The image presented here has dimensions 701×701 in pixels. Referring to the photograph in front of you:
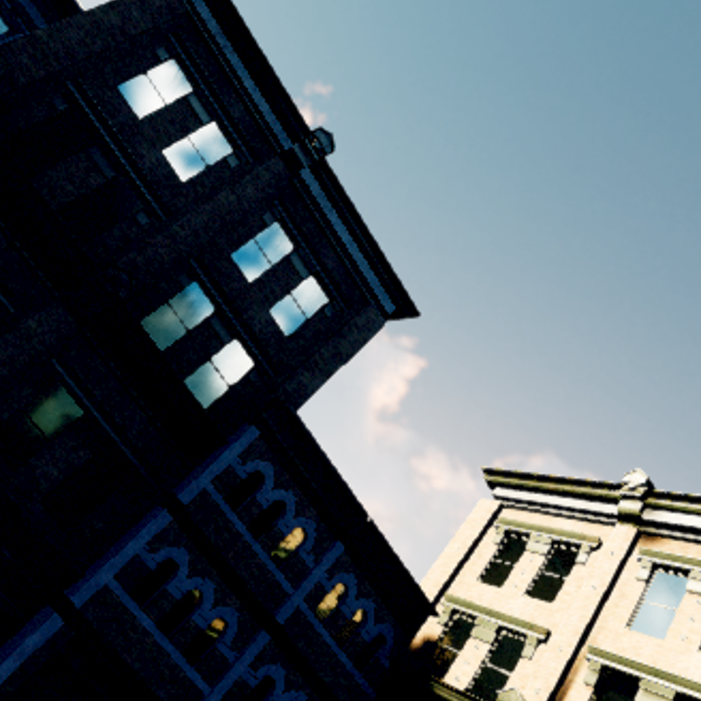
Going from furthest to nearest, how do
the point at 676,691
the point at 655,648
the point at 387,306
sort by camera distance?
the point at 387,306, the point at 655,648, the point at 676,691

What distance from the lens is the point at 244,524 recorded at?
17.2m

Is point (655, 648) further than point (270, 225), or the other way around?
point (270, 225)

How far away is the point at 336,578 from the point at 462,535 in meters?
5.50

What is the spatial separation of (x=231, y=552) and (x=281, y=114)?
11.4 metres

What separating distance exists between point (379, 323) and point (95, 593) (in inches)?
395

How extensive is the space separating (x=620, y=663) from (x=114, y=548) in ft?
38.2

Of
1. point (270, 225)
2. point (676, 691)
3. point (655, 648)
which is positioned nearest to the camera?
point (676, 691)

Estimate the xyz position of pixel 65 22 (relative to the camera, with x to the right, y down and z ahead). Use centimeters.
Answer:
(-655, -760, 1542)

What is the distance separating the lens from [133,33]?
16.3 m

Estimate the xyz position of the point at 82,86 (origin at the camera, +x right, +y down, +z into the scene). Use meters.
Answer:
(-6.19, -6.17, 15.61)

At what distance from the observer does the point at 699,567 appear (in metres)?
16.7

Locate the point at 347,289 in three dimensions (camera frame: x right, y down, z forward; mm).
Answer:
(-74, -1879, 20043)

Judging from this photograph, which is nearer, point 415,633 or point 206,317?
point 206,317

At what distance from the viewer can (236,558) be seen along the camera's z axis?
17015 millimetres

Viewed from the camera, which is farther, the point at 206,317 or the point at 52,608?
the point at 206,317

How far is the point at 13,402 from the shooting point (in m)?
15.0

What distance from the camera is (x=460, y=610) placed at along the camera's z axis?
786 inches

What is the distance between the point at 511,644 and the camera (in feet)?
60.3

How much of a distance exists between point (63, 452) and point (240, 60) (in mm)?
10817

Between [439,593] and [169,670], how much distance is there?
830 cm

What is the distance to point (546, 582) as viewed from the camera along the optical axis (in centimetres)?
1937

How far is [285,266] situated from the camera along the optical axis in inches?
744
